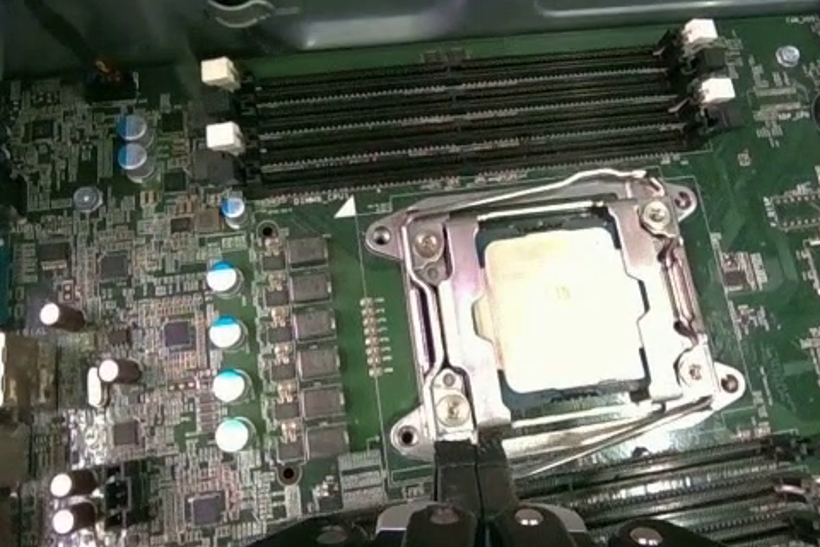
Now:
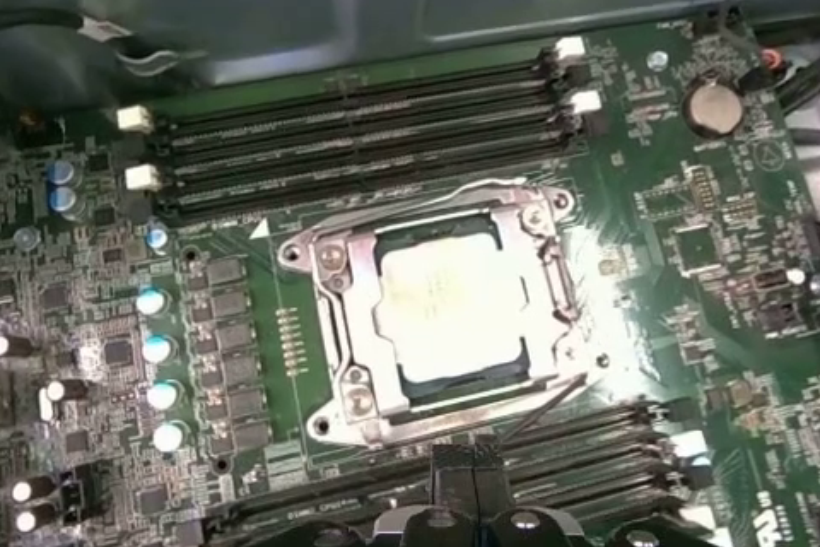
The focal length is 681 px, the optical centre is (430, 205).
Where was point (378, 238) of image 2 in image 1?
[480, 225]
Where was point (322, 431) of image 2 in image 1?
[406, 443]
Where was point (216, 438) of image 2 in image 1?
[284, 441]
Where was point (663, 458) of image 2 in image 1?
[809, 503]
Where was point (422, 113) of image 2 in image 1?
[532, 93]
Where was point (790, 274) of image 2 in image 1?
out of view
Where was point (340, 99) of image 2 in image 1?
[443, 72]
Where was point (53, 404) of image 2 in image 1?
[103, 387]
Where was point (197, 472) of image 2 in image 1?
[260, 480]
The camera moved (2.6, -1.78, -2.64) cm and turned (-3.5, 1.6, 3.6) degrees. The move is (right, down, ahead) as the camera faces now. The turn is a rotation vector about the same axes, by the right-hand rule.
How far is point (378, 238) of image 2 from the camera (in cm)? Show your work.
In image 1: (480, 225)
Lens distortion: small
Without the rotation = (480, 225) rotated by (3.5, -1.6, -3.6) degrees = (461, 181)
Disparity in x = 461 − 378 = 83 px
Pixels from centre = 461 − 430 = 31 px
Depth = (focal length × move right − pixels from centre × move ahead) / disparity = (681 × 2.6 − 31 × (-2.64)) / 83 = (1770.6 − (-81.84)) / 83 = 1852.44 / 83 = 22.3 cm
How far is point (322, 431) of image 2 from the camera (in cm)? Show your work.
In image 1: (406, 443)
Lens distortion: small
Without the rotation = (406, 443) rotated by (3.5, -1.6, -3.6) degrees = (401, 399)
Disparity in x = 401 − 322 = 79 px
Pixels from centre = 401 − 430 = -29 px
Depth = (focal length × move right − pixels from centre × move ahead) / disparity = (681 × 2.6 − (-29) × (-2.64)) / 79 = (1770.6 − 76.56) / 79 = 1694.04 / 79 = 21.4 cm
